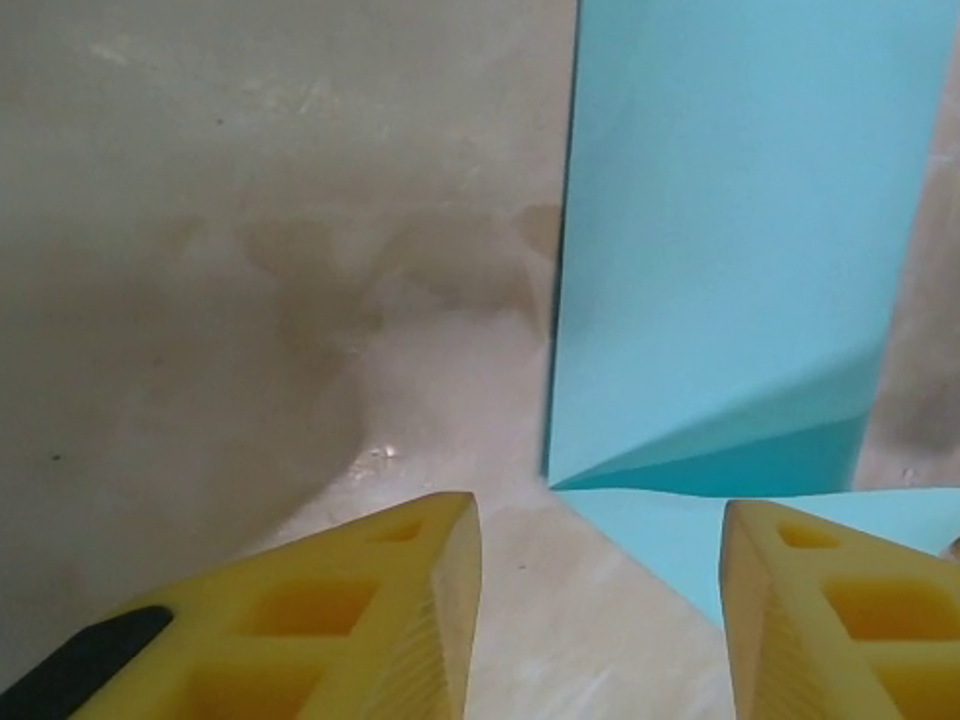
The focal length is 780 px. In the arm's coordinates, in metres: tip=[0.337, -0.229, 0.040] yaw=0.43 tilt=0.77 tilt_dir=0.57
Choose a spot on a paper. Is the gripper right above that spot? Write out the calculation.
Paper: pixel (756, 170)
Spot straight below the gripper: (476, 446)
Error right in the image ≈ 0.059 m
Error up in the image ≈ 0.031 m
Image right, in the arm's axes = (cos(yaw), sin(yaw)) = (cos(0.43), sin(0.43)) = (0.909, 0.417)
Image up, in the arm's axes = (-sin(yaw), cos(yaw)) = (-0.417, 0.909)
Move = error right · image right + error up · image up = 0.059 · (0.909, 0.417) + 0.031 · (-0.417, 0.909) = (0.041, 0.053) m
Target = tip + move = (0.337, -0.229) + (0.041, 0.053) = (0.378, -0.176) m
Distance to move = √(0.041² + 0.053²) = 0.067 m
Lined up (within 0.02 m)? 0.067 ≥ 0.02, so no
